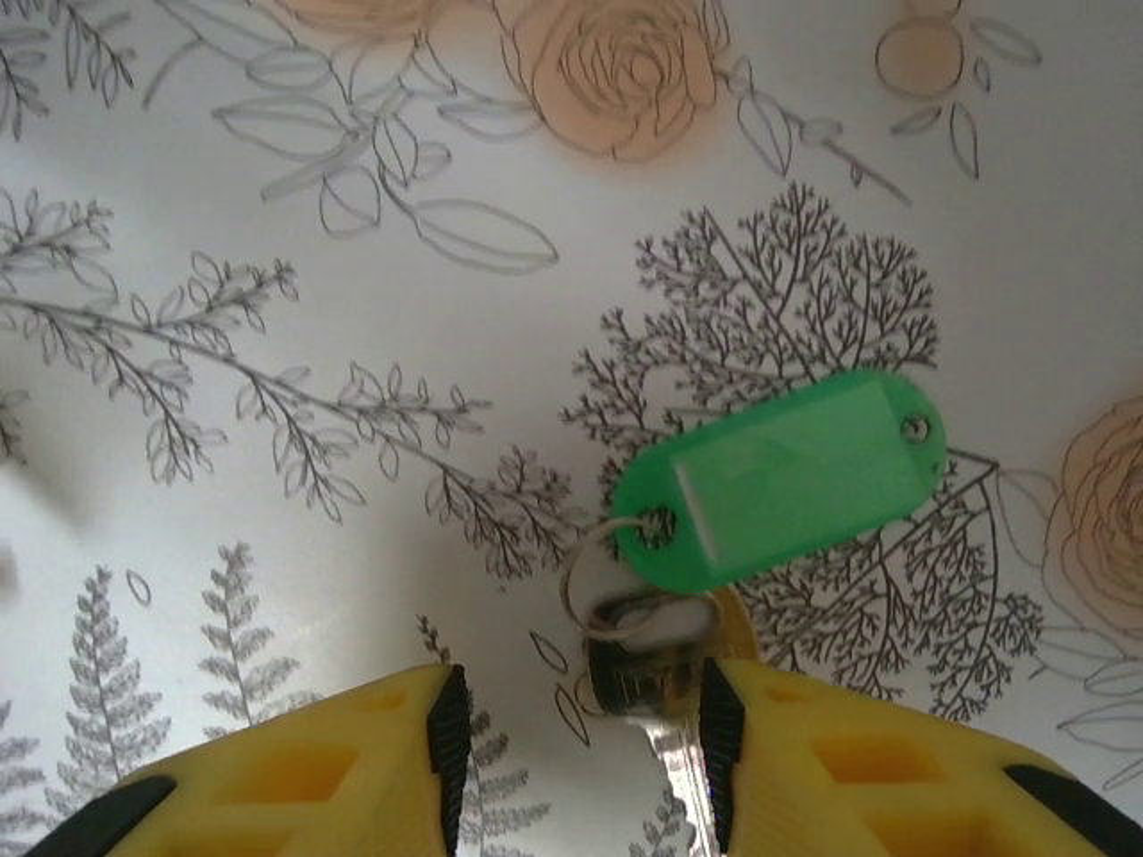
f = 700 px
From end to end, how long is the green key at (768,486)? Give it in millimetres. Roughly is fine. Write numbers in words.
fifty millimetres
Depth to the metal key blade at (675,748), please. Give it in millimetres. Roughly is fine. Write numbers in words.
one hundred four millimetres
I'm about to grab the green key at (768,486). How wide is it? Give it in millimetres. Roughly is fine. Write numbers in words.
twenty-two millimetres
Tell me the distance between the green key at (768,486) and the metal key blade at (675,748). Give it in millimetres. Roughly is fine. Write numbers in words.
forty-two millimetres
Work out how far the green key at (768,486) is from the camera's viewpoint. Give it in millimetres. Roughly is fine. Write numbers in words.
ninety-six millimetres
